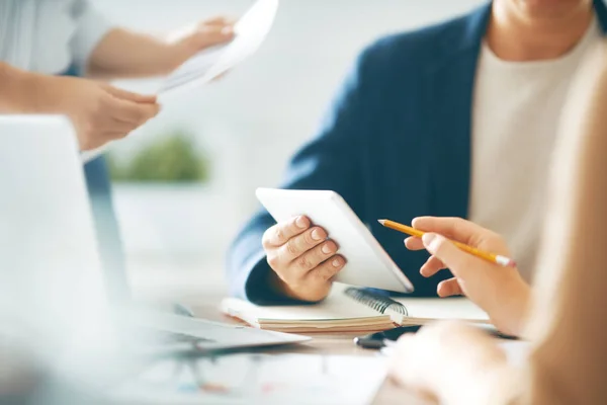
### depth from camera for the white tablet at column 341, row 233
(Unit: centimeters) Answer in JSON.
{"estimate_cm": 100.3}

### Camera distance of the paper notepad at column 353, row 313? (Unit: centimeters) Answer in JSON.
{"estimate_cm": 105.3}

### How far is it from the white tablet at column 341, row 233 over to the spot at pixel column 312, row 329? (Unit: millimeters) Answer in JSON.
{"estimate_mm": 102}

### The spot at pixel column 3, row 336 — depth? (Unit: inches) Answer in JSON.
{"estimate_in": 32.1}

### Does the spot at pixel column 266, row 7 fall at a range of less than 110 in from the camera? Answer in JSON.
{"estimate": true}

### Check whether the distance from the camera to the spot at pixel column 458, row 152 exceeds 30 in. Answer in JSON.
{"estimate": true}

